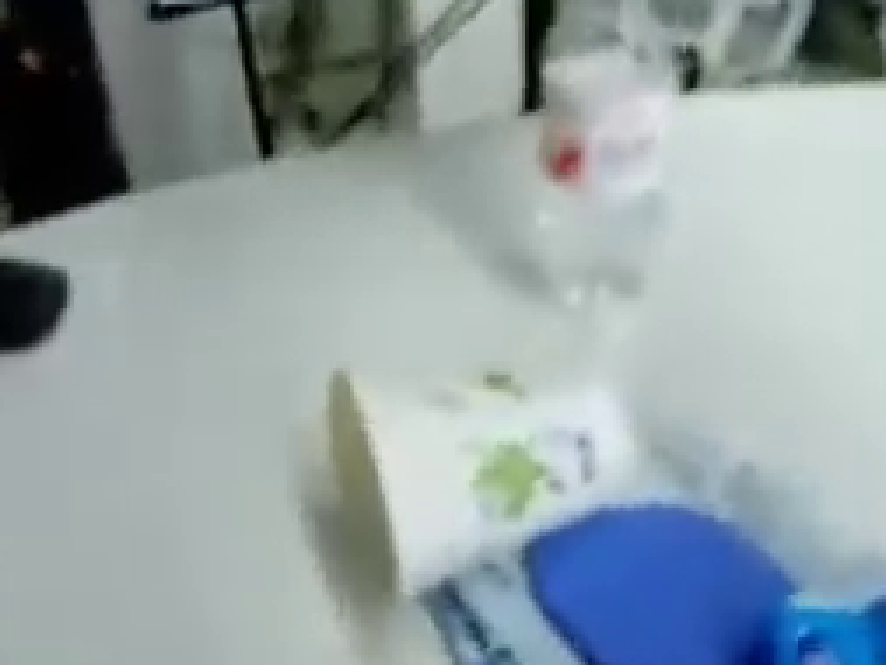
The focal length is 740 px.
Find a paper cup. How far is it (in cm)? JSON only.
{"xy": [457, 474], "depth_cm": 20.6}
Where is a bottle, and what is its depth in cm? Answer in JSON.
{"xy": [611, 78], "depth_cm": 28.4}
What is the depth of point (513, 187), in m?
0.463
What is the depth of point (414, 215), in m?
0.438
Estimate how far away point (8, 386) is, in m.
0.336
